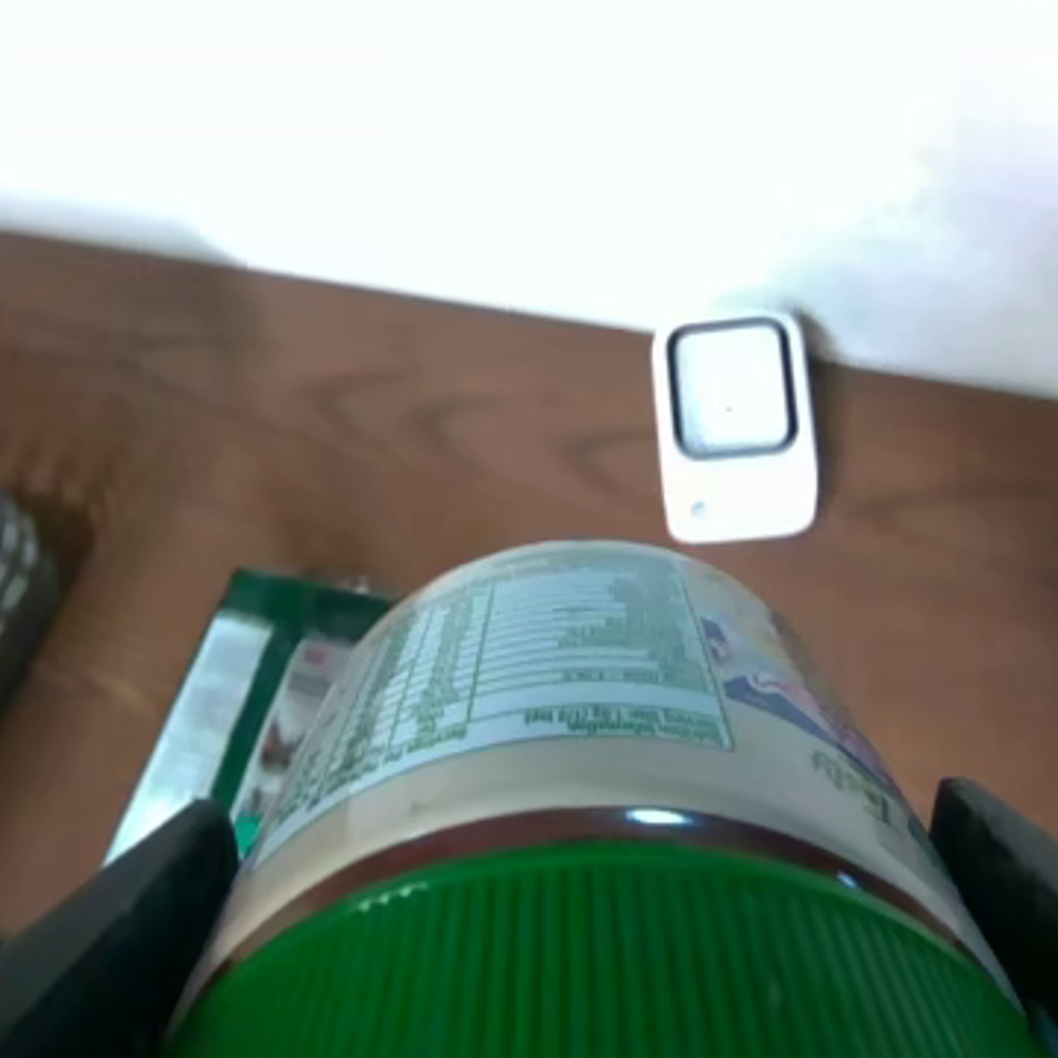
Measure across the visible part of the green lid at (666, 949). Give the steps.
Physical span ≈ 5.0 cm
Edge pixels: (259, 951), (950, 948)
Span in pixels = √((950 - 259)² + (951 - 948)²) = 691 px
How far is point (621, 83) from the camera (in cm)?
50.9
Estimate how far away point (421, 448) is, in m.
0.672
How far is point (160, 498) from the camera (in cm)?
69.0
